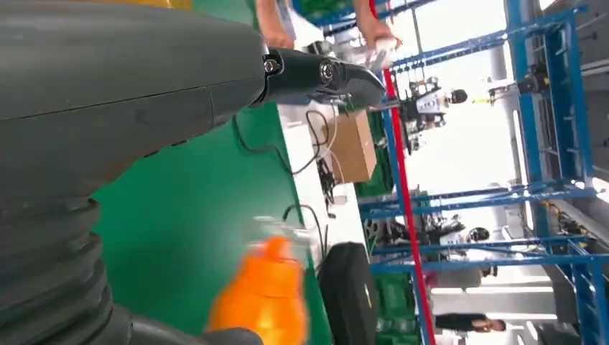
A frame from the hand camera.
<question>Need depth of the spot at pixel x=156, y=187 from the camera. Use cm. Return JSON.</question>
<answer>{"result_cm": 35.1}</answer>
